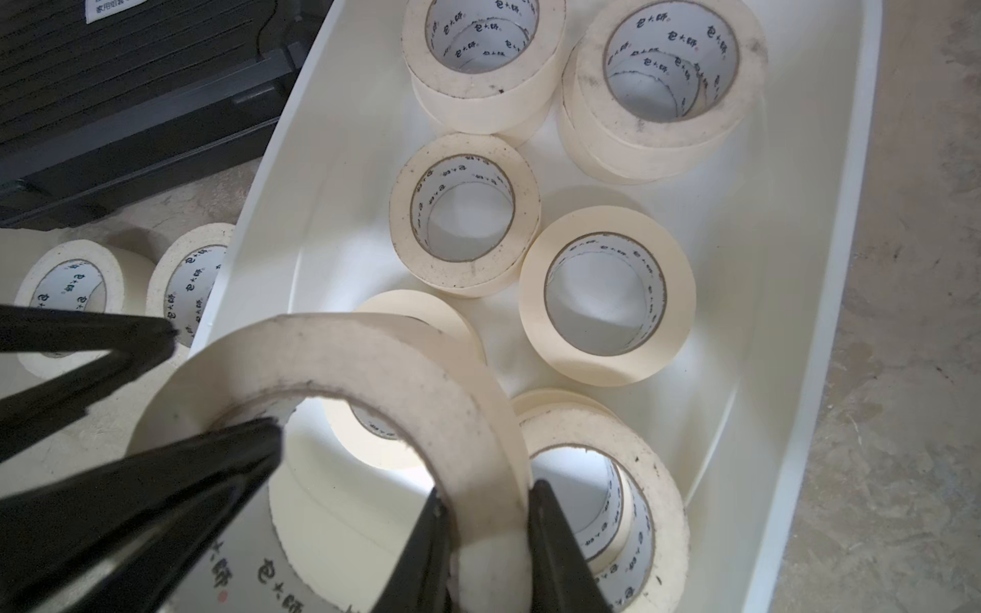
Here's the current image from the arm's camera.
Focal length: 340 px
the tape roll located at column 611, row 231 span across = 11.5 cm
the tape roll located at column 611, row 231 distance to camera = 24.0 cm
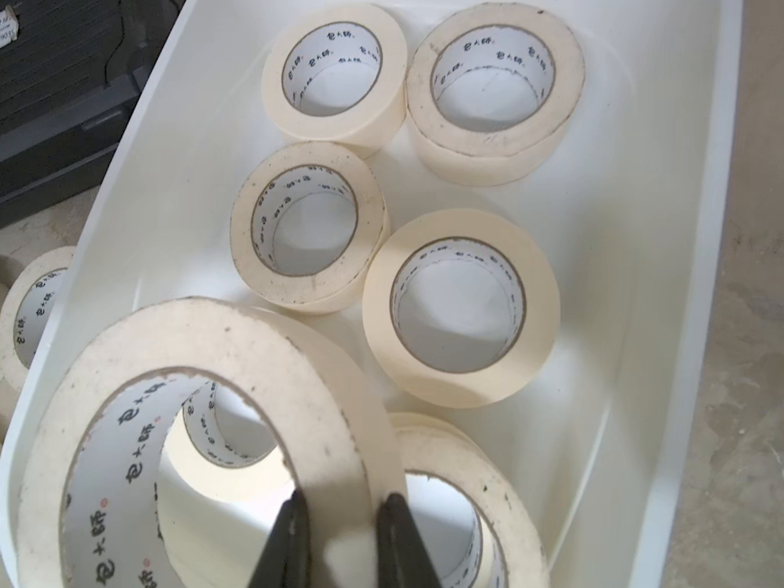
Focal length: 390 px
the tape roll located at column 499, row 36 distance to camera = 28.1 cm
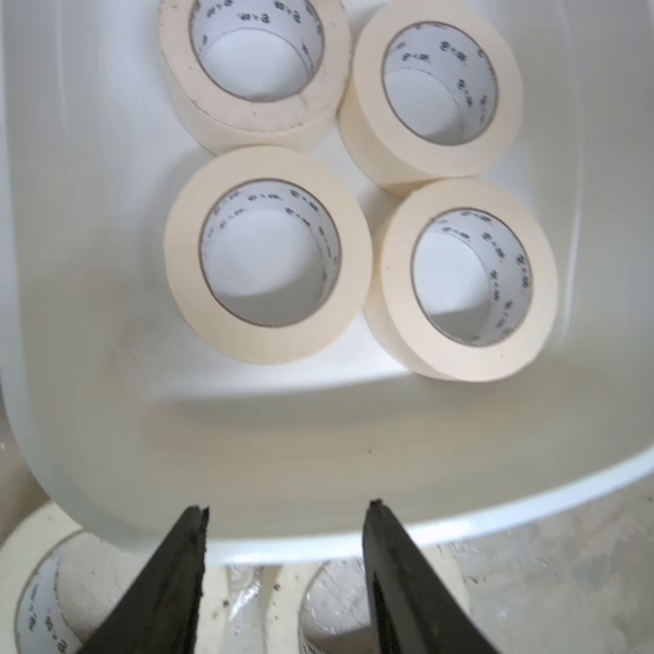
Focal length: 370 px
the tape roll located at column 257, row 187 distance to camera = 21.4 cm
